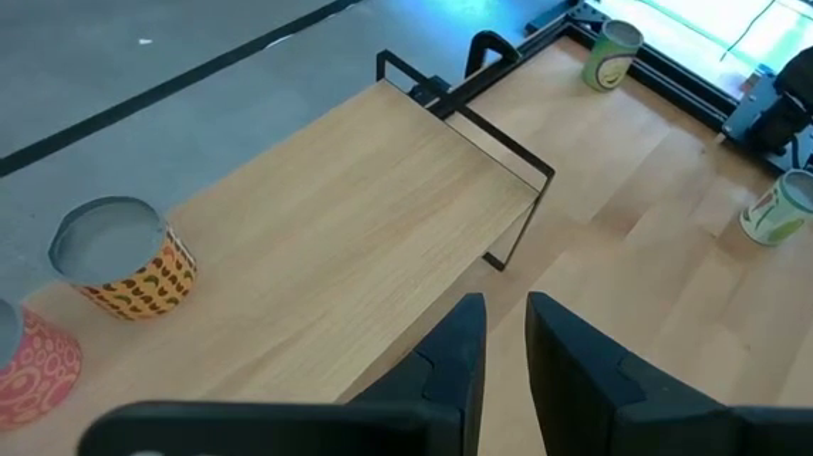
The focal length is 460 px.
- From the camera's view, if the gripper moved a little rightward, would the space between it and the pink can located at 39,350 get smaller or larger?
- Larger
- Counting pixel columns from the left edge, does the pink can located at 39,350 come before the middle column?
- Yes
